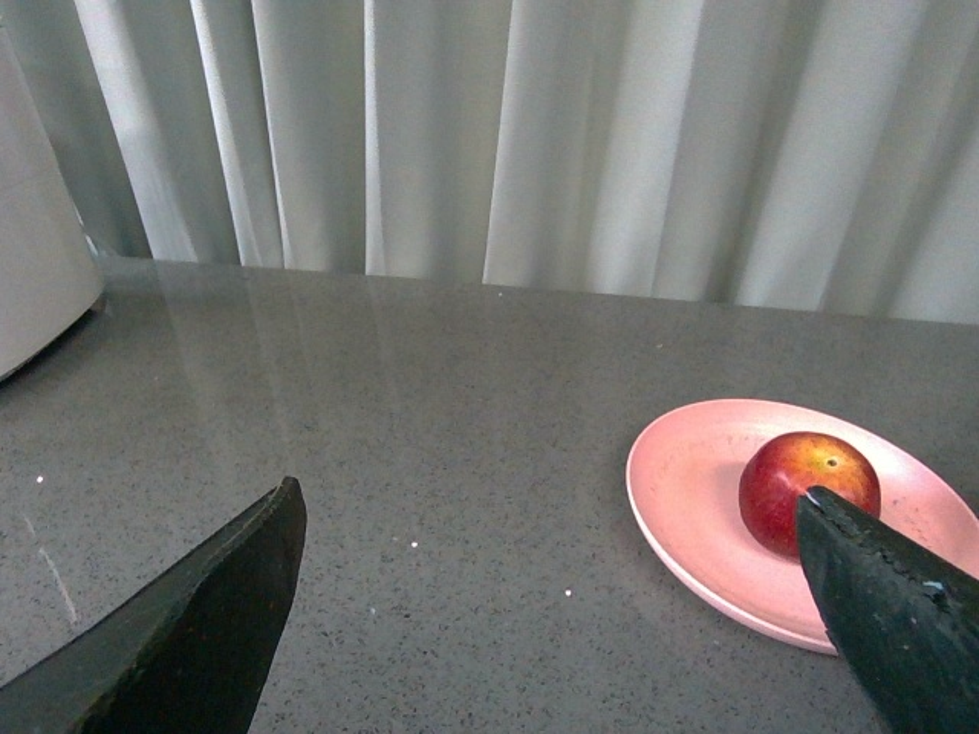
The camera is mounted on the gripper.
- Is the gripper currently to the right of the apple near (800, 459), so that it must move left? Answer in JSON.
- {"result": false}
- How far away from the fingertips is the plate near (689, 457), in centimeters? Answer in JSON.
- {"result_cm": 40.2}
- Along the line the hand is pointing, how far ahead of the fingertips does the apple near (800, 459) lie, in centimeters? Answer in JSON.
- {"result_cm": 21.9}
